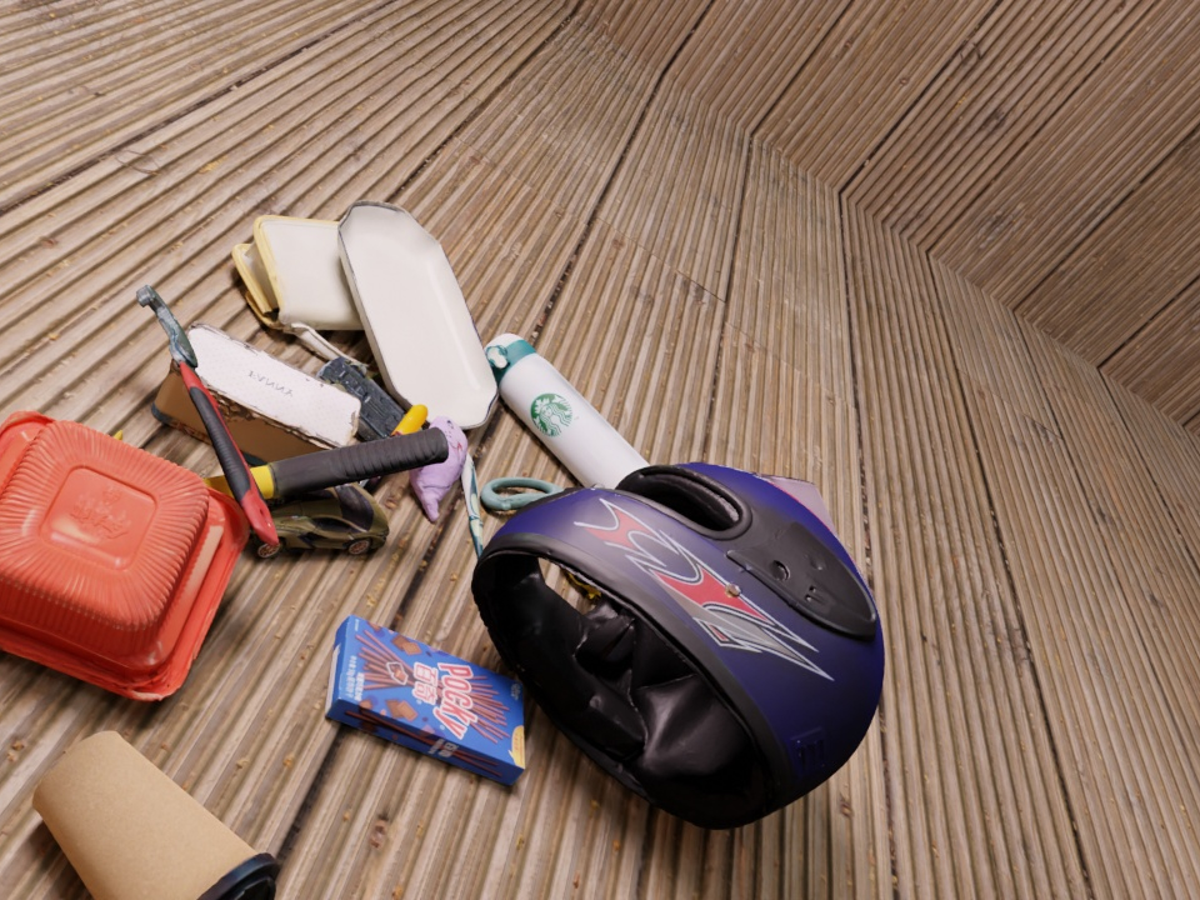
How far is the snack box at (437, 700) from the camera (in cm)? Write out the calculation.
Opposite edges: (332, 663), (524, 735)
Actual size ≈ 15.5 cm
Size in the image = √((524 − 332)² + (735 − 663)²) = 205 px
Focal length ≈ 1150 px
Depth = focal length × actual size ÷ size in the image = 1150 × 15.5 ÷ 205 = 87.0 cm
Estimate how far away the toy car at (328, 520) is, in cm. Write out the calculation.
Opposite edges: (252, 541), (387, 536)
Actual size ≈ 11.1 cm
Size in the image = √((387 − 252)² + (541 − 536)²) = 135 px
Depth = focal length × actual size ÷ size in the image = 1150 × 11.1 ÷ 135 = 94.6 cm
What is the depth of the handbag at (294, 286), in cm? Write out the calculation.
Opposite edges: (257, 217), (373, 375)
Actual size ≈ 20.1 cm
Size in the image = √((373 − 257)² + (375 − 217)²) = 196 px
Depth = focal length × actual size ÷ size in the image = 1150 × 20.1 ÷ 196 = 117.9 cm
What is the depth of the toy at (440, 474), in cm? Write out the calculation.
Opposite edges: (457, 424), (426, 517)
Actual size ≈ 9.2 cm
Size in the image = √((457 − 426)² + (517 − 424)²) = 98 px
Depth = focal length × actual size ÷ size in the image = 1150 × 9.2 ÷ 98 = 108.0 cm
